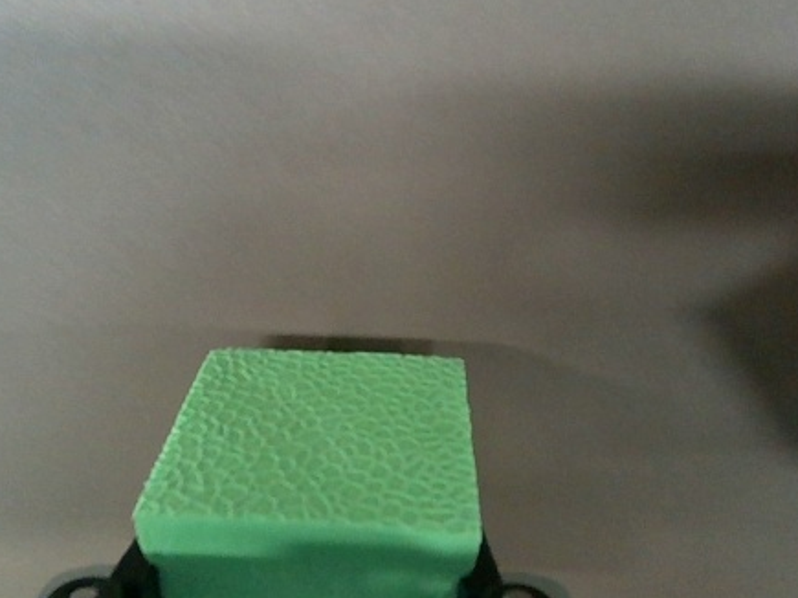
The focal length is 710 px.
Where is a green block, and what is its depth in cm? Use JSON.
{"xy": [309, 525], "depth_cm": 11.9}
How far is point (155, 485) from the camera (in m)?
0.126
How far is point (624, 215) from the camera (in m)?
0.174
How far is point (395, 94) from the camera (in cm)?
16.5
